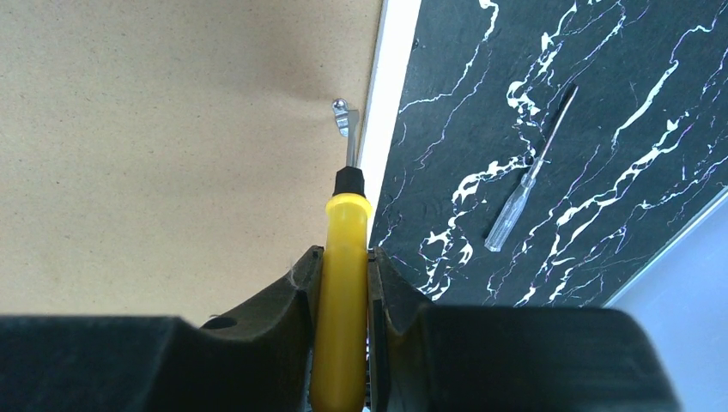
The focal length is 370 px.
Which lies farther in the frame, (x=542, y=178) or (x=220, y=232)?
(x=542, y=178)

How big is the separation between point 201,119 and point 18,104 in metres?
0.078

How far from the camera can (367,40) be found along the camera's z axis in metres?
0.178

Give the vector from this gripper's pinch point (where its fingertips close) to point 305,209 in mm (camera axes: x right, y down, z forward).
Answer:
(-31, -18, 93)

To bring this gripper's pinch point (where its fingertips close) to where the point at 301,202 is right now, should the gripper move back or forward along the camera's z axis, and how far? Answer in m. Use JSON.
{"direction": "forward", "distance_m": 0.088}

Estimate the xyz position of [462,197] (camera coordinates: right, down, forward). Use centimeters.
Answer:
(7.2, -0.9, 27.5)

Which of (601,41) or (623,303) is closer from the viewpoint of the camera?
(601,41)

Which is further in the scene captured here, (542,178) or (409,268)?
(409,268)

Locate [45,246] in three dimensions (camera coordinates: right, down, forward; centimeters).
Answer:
(-19.5, 2.2, 22.5)

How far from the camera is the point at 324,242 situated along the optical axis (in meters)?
0.266

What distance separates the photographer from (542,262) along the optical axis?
350 millimetres

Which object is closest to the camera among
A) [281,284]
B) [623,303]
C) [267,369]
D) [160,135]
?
[267,369]

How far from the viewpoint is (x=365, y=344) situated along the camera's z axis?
11.1 cm

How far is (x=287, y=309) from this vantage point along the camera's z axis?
0.084m

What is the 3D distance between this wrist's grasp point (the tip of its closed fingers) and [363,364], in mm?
51

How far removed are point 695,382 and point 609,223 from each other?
23.0 centimetres

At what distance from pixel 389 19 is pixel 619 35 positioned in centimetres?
14.3

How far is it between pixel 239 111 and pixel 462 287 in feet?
0.851

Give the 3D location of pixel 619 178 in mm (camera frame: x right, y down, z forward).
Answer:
(201, -25, 291)

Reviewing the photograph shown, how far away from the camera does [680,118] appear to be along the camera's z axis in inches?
10.28

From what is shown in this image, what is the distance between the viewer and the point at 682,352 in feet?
1.348

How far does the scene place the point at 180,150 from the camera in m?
0.199

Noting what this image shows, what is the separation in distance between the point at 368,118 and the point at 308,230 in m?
0.094

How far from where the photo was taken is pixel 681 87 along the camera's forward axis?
0.244 metres

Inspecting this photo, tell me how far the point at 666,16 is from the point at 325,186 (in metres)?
0.219

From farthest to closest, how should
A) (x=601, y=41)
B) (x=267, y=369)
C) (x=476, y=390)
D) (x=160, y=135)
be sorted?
(x=601, y=41), (x=160, y=135), (x=267, y=369), (x=476, y=390)

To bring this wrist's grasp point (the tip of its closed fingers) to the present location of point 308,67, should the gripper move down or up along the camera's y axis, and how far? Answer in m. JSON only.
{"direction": "up", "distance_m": 0.087}
